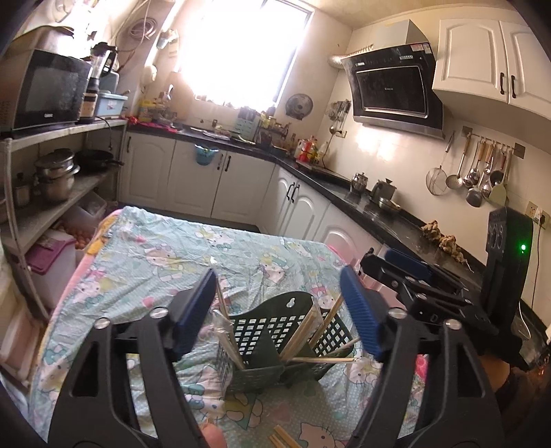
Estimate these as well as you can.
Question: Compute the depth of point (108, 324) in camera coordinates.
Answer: 0.2 feet.

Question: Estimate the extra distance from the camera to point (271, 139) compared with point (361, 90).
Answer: 2.1 feet.

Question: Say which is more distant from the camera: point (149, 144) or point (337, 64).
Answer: Point (337, 64).

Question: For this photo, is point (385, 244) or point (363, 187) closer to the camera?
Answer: Point (385, 244).

